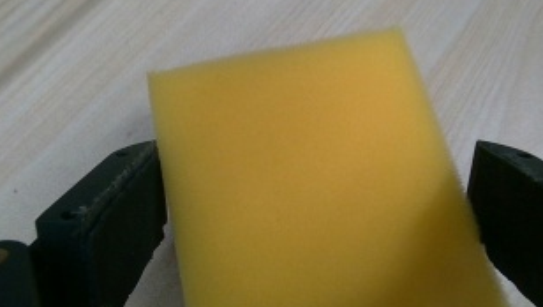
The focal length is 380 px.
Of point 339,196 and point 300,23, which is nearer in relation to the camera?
point 339,196

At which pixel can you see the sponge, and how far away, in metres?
(314,196), 0.092 metres

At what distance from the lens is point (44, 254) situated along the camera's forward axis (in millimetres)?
64

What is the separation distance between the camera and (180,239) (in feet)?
0.27

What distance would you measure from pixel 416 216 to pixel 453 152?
4.7 cm

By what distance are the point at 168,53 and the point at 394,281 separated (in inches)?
3.96

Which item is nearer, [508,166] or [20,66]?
[508,166]

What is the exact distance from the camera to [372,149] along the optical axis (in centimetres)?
9.6

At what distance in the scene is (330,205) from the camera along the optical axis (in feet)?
0.30

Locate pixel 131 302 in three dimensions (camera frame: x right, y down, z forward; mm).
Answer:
(-40, 42, 112)

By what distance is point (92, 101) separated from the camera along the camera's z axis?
125 millimetres

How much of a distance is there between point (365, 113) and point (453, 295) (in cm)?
4.6

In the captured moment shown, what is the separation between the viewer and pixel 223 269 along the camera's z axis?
87 millimetres

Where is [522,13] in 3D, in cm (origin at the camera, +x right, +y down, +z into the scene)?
(9.8, -5.5, 14.3)

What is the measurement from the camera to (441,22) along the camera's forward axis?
5.50 inches

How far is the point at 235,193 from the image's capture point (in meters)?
0.09

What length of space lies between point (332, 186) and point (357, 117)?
19 mm
